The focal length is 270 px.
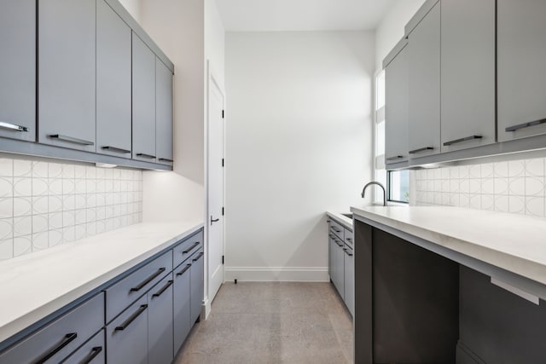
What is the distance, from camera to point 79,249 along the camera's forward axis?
149 centimetres

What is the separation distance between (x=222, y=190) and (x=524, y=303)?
2.84 meters

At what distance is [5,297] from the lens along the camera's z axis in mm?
833

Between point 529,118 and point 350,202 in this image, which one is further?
point 350,202

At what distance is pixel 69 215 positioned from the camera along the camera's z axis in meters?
1.69

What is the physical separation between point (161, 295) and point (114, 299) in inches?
19.0

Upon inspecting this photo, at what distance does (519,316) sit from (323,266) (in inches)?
92.4

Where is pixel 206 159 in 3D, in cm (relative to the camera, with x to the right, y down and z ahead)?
(-63, -21, 260)

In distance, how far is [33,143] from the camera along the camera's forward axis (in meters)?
1.11

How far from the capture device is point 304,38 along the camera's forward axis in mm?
3588

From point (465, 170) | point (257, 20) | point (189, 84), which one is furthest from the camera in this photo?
point (257, 20)

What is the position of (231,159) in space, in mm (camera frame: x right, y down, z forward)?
(-543, -291, 3574)

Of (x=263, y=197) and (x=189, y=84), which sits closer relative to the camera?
(x=189, y=84)

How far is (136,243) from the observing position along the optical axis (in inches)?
63.2

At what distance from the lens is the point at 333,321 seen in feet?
8.30

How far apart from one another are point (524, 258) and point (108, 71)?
2014mm

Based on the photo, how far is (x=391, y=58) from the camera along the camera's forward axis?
2262 mm

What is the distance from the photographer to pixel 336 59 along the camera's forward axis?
11.7 ft

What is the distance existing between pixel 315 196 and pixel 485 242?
2806 mm

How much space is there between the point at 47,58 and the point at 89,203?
3.33 ft

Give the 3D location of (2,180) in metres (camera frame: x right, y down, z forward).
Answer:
(-1.28, -0.01, 1.29)

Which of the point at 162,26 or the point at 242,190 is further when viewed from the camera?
the point at 242,190

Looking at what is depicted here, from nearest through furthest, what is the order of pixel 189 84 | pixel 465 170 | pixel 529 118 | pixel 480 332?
pixel 529 118
pixel 480 332
pixel 465 170
pixel 189 84
